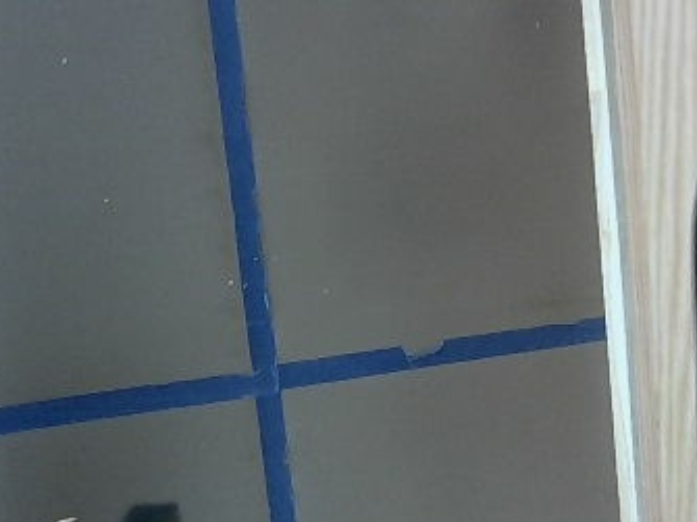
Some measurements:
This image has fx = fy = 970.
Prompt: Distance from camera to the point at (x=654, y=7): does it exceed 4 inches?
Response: yes

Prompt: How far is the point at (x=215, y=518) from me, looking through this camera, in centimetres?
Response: 36.3 centimetres

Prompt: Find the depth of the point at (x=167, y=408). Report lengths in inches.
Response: 14.0 inches

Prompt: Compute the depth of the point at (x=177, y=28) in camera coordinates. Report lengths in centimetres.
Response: 34.8 centimetres

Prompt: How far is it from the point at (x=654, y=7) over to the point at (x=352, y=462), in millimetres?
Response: 212 millimetres

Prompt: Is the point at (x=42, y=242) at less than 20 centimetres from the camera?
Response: no

